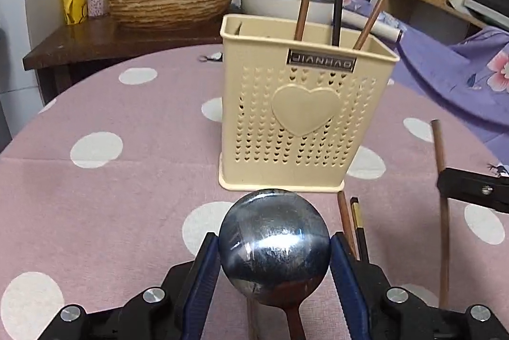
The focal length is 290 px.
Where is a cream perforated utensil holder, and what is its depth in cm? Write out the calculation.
Pixel: (305, 113)
Opposite edges: (222, 102), (376, 105)
Size in pixels = sqrt((376 - 222)^2 + (105 - 102)^2) = 154 px
Physical size: about 12.9 cm
Depth = focal length * physical size / size in pixels = 290 * 12.9 / 154 = 24.3 cm
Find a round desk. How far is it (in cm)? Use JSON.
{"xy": [94, 199], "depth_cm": 25.1}
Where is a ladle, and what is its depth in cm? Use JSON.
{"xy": [274, 244], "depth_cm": 10.8}
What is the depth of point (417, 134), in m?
0.44
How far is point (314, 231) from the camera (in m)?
0.11
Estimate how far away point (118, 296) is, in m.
0.19
